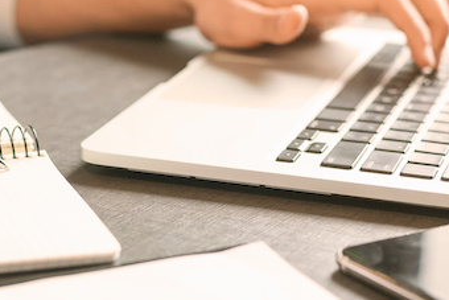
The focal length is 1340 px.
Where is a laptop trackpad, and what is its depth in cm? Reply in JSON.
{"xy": [263, 77], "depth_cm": 71.8}
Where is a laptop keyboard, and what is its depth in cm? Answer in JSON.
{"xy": [425, 120], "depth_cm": 63.3}
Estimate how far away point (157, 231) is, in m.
0.535
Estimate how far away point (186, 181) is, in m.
0.582
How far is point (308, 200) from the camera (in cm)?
56.5
